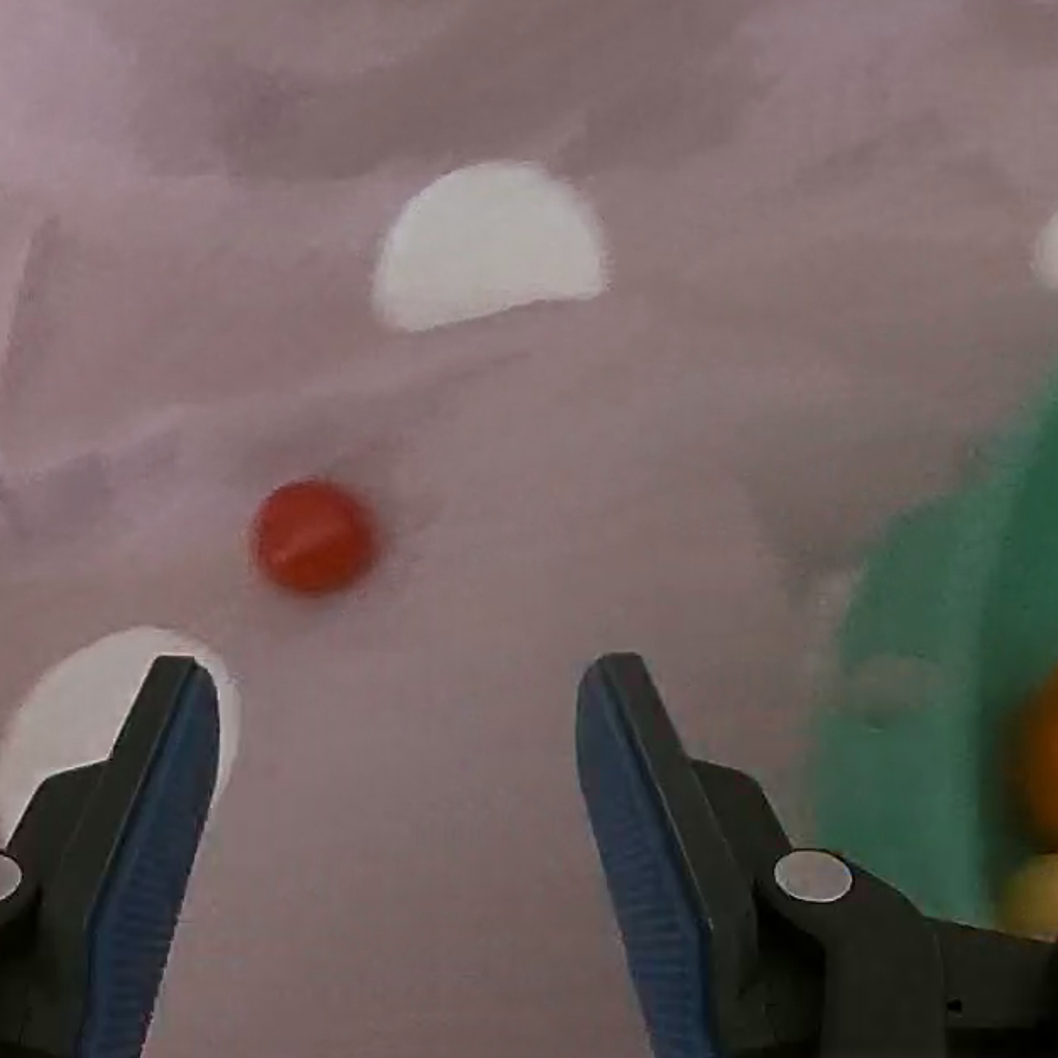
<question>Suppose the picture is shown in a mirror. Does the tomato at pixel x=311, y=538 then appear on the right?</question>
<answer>yes</answer>
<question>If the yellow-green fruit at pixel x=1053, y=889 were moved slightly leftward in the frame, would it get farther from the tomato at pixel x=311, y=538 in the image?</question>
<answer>no</answer>
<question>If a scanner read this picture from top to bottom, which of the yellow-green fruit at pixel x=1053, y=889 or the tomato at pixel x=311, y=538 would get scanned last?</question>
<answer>the yellow-green fruit</answer>
